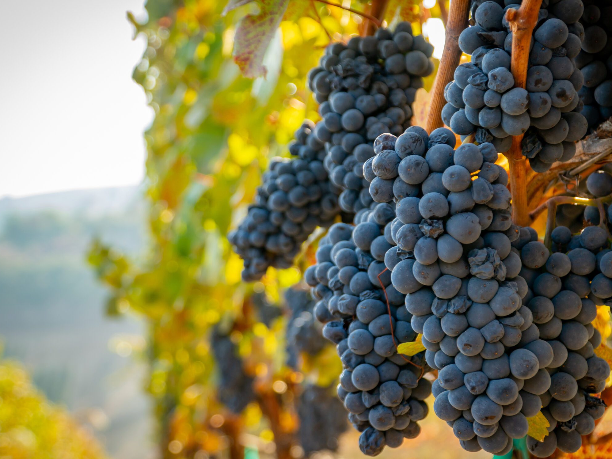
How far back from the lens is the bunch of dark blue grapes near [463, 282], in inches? Approximately 12.2 in.
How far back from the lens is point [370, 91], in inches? Approximately 17.0 in.
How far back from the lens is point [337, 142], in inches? Approximately 17.1 in.
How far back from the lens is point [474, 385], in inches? Approximately 12.0 in.
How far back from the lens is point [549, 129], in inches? Approximately 12.8 in.
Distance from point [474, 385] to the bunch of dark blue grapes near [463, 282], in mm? My estimate is 53 mm.
